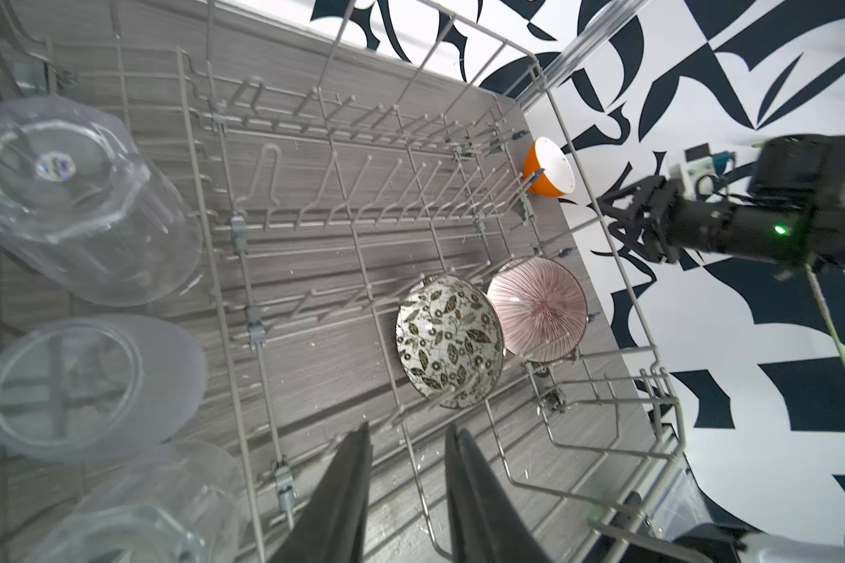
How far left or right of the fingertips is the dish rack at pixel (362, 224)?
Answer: Left 4.9 cm
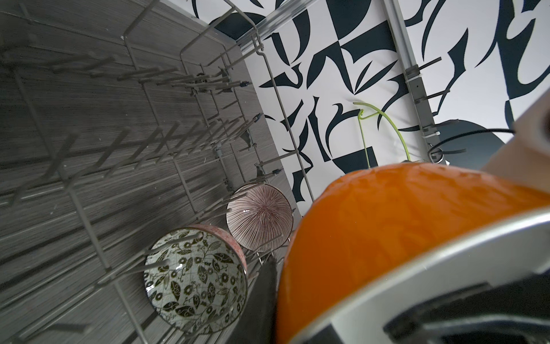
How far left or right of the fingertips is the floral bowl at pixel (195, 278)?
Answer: Left 11.3 cm
